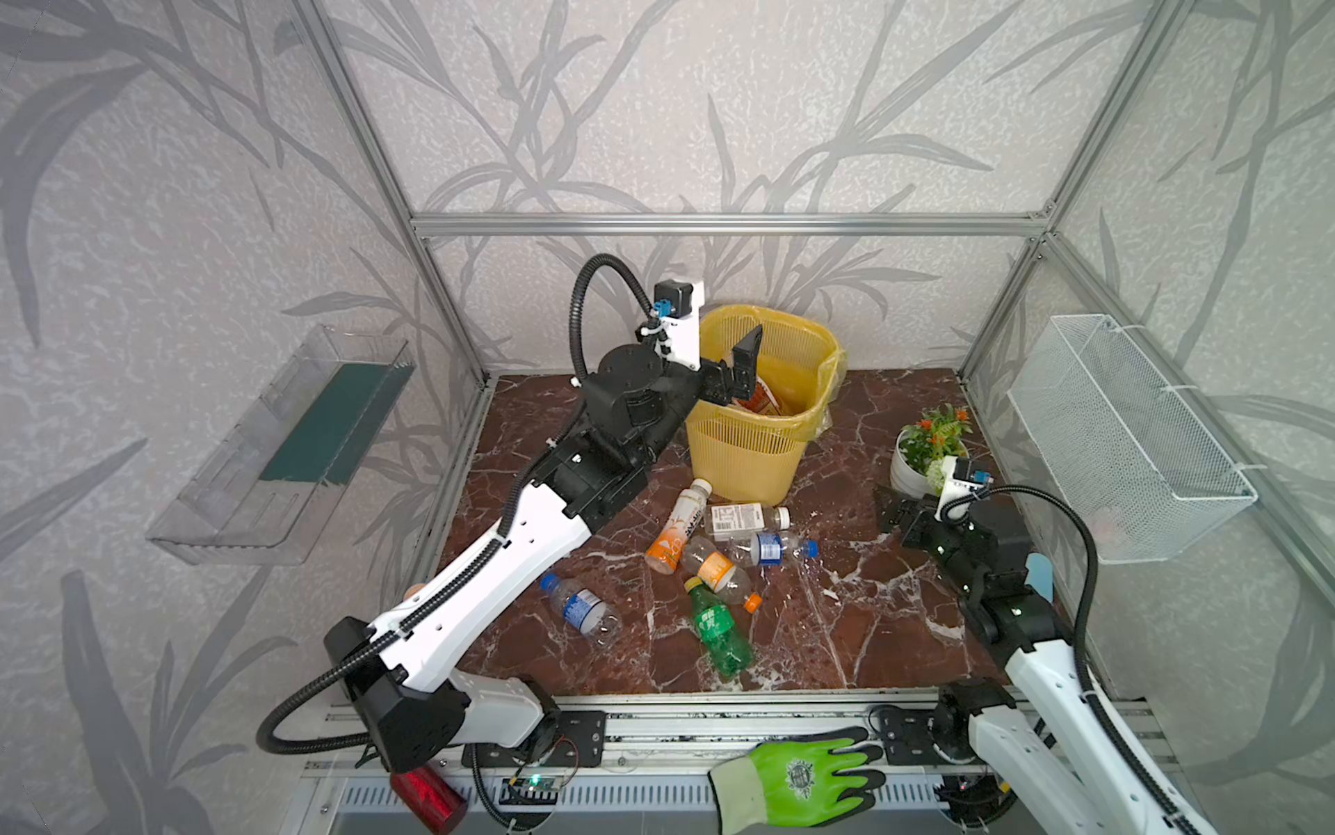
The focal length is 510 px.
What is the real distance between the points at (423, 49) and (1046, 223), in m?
1.088
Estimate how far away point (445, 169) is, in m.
0.898
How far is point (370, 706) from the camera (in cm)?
37.4
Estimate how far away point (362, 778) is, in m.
0.706
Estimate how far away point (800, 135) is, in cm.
86.5
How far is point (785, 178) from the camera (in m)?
0.918
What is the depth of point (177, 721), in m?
0.561
